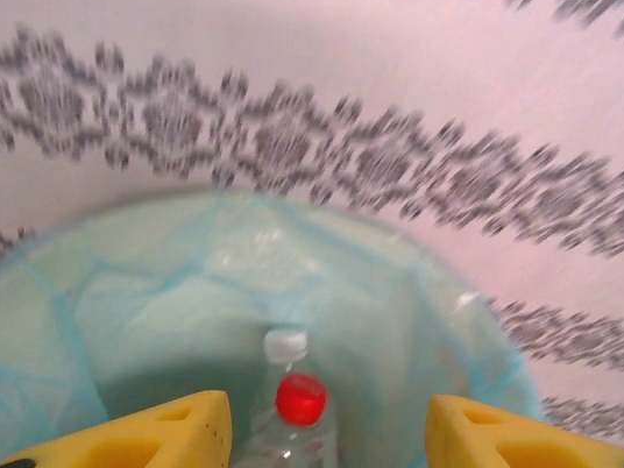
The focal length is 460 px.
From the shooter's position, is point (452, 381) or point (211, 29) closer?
point (211, 29)

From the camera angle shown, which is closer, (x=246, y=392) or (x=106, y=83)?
(x=106, y=83)

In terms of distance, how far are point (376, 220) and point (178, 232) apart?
0.404 feet

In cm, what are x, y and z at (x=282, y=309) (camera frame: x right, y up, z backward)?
(-2.1, -5.3, -32.1)

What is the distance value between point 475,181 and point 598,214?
0.093 m

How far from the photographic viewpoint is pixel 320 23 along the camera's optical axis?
21.4cm

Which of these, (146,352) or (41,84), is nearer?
(41,84)

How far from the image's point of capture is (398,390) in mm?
298

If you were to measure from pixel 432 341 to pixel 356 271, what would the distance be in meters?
0.065

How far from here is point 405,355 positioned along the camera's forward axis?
295 mm

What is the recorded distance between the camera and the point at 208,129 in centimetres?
25.2

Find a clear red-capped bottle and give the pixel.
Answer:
(298, 429)

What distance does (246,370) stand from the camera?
346 millimetres

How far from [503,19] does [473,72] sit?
2.7 centimetres

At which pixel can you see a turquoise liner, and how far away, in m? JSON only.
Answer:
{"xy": [426, 314], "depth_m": 0.284}

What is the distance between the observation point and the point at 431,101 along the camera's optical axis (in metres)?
0.241

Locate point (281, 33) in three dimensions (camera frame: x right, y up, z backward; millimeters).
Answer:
(-14, 94, -217)

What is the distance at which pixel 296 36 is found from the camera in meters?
0.218

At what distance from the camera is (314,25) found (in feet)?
0.703
